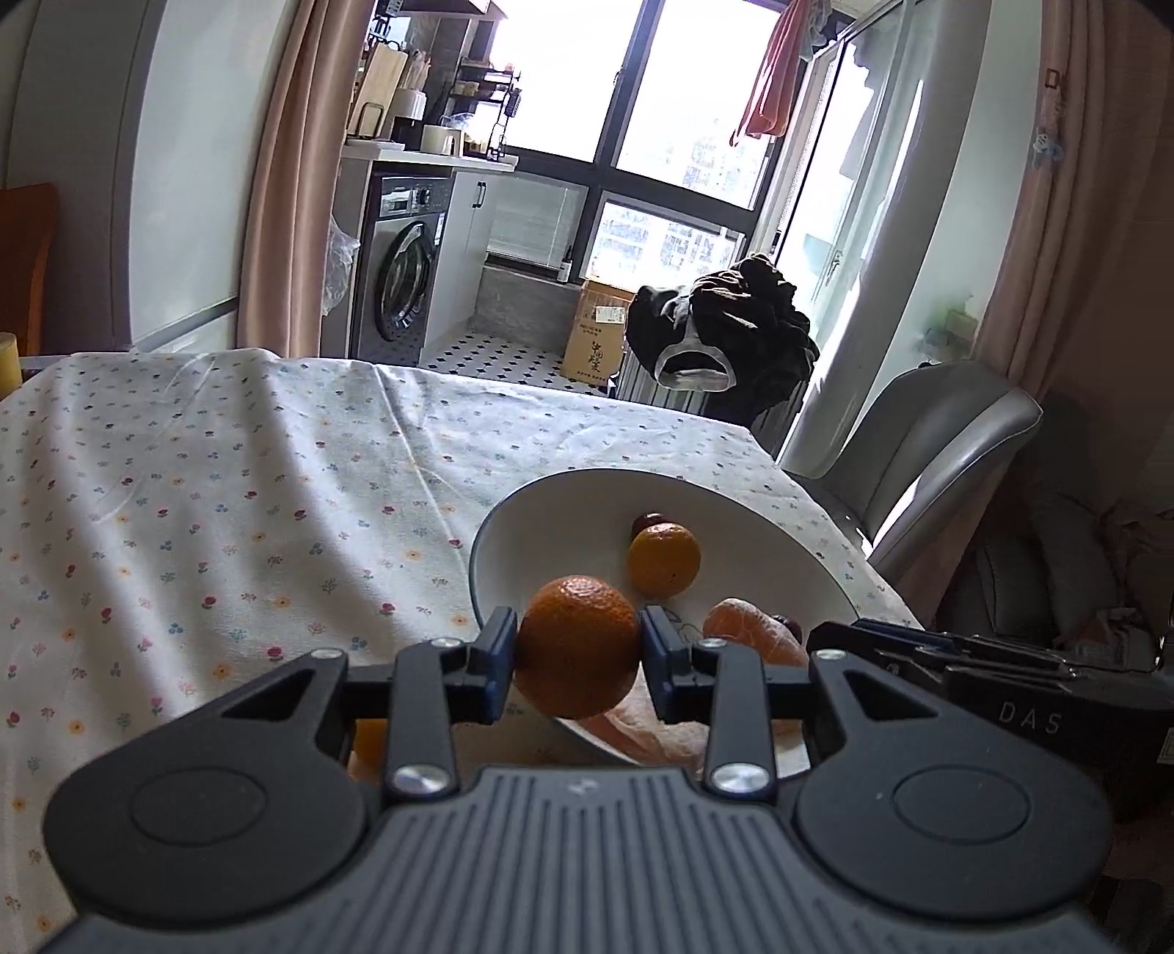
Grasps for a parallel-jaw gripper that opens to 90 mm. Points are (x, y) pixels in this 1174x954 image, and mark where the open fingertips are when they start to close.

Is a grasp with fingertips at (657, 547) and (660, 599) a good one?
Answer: Yes

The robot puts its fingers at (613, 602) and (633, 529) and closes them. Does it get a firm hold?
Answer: No

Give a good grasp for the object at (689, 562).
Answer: [[594, 561], [718, 578]]

